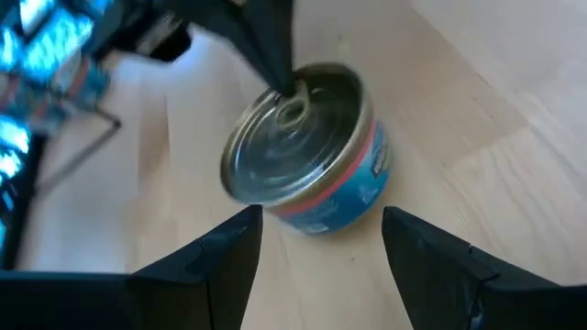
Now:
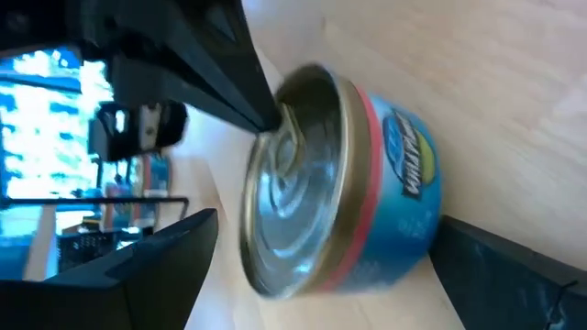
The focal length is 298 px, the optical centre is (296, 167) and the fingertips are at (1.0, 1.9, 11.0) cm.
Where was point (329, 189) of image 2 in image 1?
[322, 154]
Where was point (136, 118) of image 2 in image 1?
[148, 22]
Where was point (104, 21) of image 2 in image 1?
out of view
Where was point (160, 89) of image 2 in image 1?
[206, 16]
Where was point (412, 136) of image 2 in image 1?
[385, 141]
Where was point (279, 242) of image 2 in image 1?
[257, 169]
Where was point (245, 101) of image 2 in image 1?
[282, 64]
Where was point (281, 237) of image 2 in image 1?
[260, 168]
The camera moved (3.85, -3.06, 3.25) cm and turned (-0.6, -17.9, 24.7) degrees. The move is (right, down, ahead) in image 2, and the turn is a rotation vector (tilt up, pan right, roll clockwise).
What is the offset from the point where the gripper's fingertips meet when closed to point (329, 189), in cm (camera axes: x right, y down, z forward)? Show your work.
Same point in image 1: (322, 154)
Lens distortion: small
Without the rotation = (322, 154) rotated by (0.6, 17.9, -24.7) degrees = (409, 118)
Shift in x = 409 - 329 = 80 px
Pixels from centre = 409 - 296 = 113 px
Depth = (focal length × move right - pixels from centre × move ahead) / shift = (298 × 3.85 - 113 × 3.25) / 80 = (1147.3 - 367.25) / 80 = 780.05 / 80 = 9.8 cm
Right of the camera = (x - centre x) × depth / focal length = (329 - 296) × 9.8 / 298 = 1.1 cm
Down from the camera = (y - centre y) × depth / focal length = (189 - 167) × 9.8 / 298 = 0.7 cm
From the fingertips = (right, down, depth) - fingertips = (1.1, 0.7, 9.8) - (1.0, 1.9, 11.0) = (0.1, -1.2, -1.2) cm
Between the fingers? maybe
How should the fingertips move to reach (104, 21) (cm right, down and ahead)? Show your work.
Same point in image 1: out of view, so can't triangulate
Depth ≈ 13.3 cm
Right of the camera ≈ -8.7 cm
Down from the camera ≈ -6.6 cm
From the fingertips = (right, down, depth) - fingertips = (-8.7, -6.6, 13.3) - (1.0, 1.9, 11.0) = (-9.7, -8.5, 2.3) cm
Between the fingers? no
